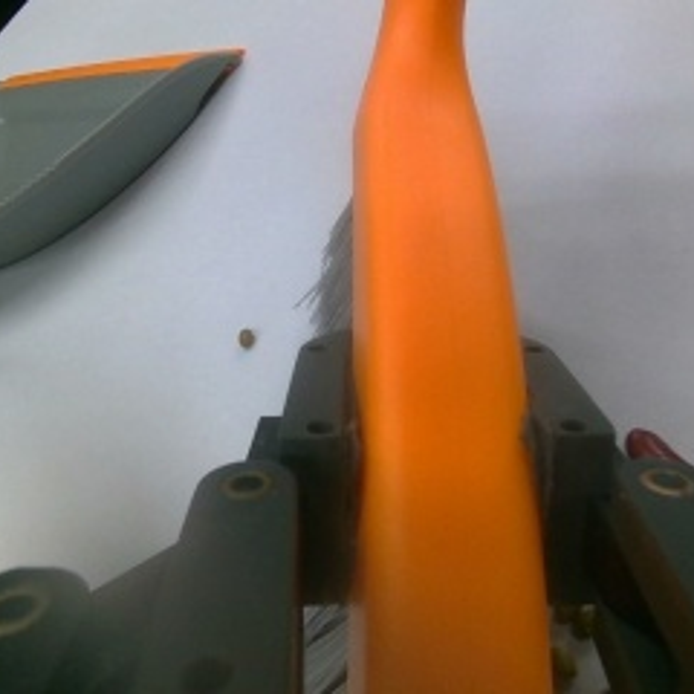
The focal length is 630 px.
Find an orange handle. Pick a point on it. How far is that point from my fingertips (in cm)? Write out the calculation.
Where the fingertips would meet: at (415, 382), depth ~ 11.2 cm
Orange handle: at (429, 261), depth ~ 8.4 cm
Forward = object depth - fingertip depth = 8.4 - 11.2 = -2.8 cm
Right of the fingertips ~ 0.0 cm
Down from the fingertips ~ -1.8 cm
Total distance = sqrt(forward**2 + right**2 + down**2) = sqrt((-2.8)**2 + 0.0**2 + (-1.8)**2) = 3.3 cm
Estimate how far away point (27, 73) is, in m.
0.35
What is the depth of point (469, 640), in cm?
6.6
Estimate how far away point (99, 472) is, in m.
0.17
